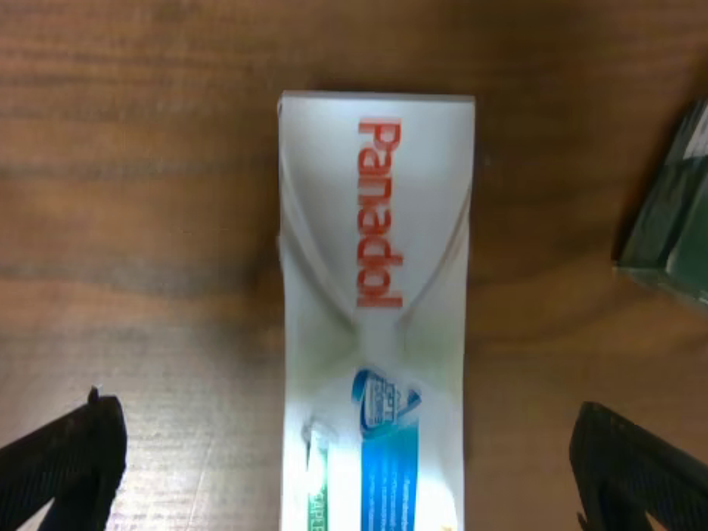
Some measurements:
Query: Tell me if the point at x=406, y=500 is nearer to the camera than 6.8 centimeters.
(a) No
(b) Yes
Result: (a) No
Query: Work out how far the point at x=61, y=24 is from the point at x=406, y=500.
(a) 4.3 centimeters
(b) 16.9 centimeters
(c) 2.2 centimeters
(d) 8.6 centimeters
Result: (b) 16.9 centimeters
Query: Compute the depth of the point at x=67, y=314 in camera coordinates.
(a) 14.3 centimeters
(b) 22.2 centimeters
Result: (a) 14.3 centimeters
